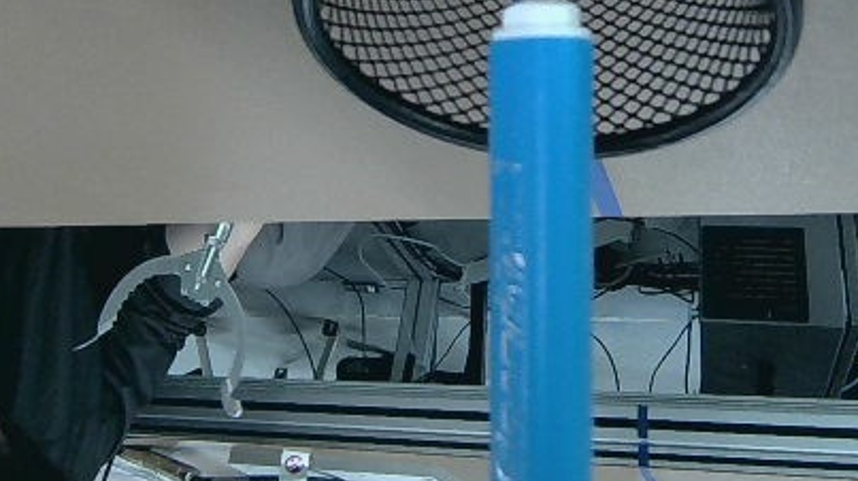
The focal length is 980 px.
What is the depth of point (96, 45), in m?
0.390
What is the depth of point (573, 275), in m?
0.122
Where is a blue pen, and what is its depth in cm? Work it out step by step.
Location: (537, 307)
Edge pixels: (490, 310), (590, 310)
Size in pixels = 590 − 490 = 100 px
Real size ≈ 1.3 cm
Depth = focal length × real size / size in pixels = 980 × 1.3 / 100 = 12.7 cm
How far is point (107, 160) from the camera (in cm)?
48.0
